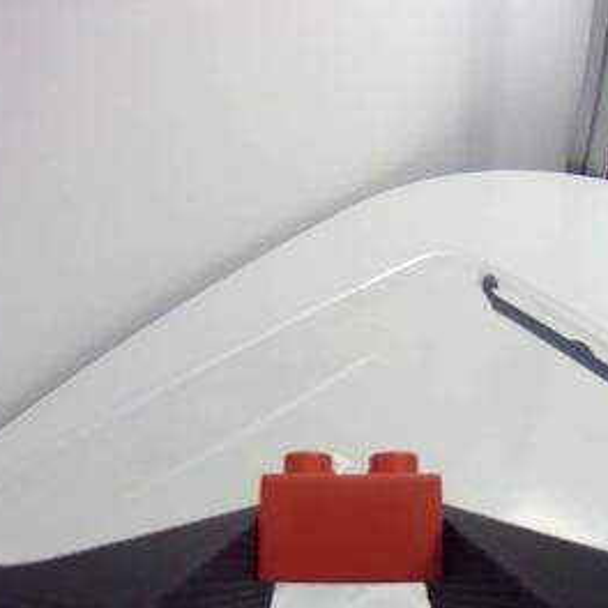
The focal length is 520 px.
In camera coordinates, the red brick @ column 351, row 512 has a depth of 8.9 centimetres.
